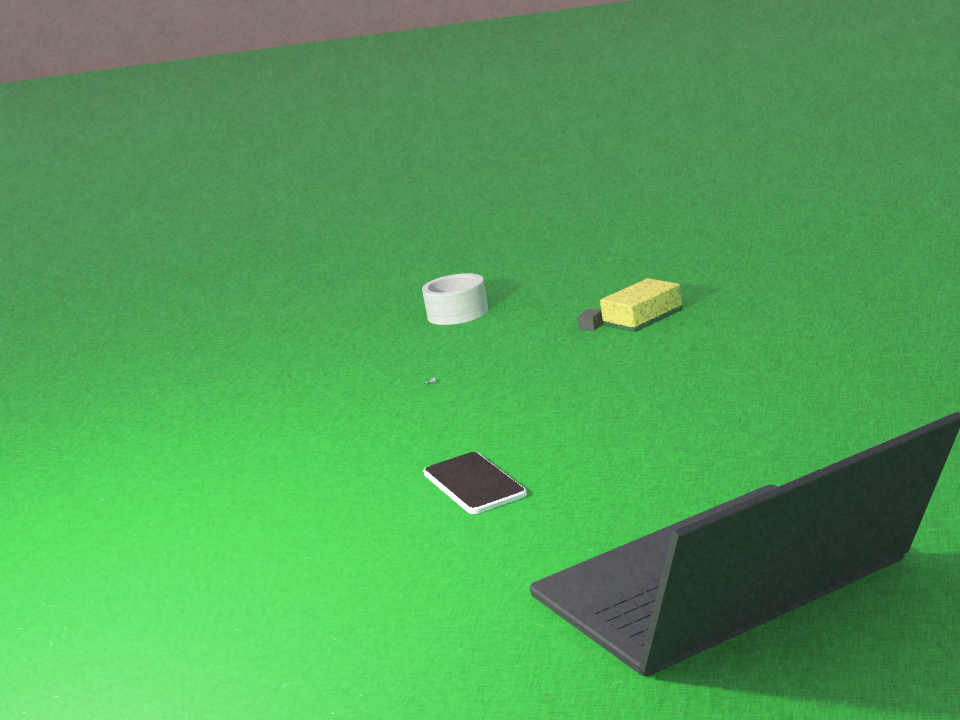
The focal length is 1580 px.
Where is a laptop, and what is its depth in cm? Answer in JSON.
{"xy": [753, 554], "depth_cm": 132.3}
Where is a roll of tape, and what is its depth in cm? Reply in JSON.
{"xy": [455, 299], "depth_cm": 233.3}
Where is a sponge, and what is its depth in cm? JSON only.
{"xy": [641, 305], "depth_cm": 218.4}
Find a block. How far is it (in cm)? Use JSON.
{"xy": [590, 320], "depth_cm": 221.5}
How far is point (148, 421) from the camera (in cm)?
217.5
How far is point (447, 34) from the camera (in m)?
5.036
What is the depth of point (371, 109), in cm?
405.4
